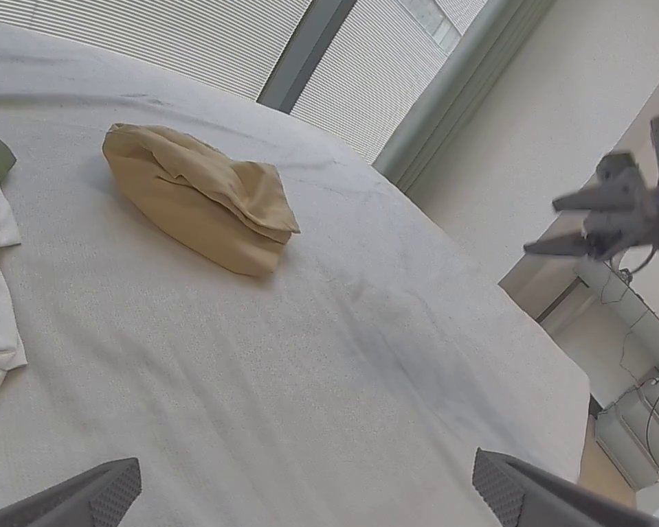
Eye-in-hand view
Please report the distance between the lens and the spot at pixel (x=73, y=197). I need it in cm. It's 30.8 centimetres away.
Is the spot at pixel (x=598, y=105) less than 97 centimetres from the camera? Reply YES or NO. NO
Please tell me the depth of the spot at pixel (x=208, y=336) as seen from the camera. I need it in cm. Around 28.6 centimetres.
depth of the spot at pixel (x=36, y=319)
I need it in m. Estimated at 0.198 metres.
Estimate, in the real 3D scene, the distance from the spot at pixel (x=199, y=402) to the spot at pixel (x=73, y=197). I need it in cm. It's about 25.0 centimetres.
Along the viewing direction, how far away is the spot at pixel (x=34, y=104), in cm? It's roughly 38.5 centimetres from the lens.
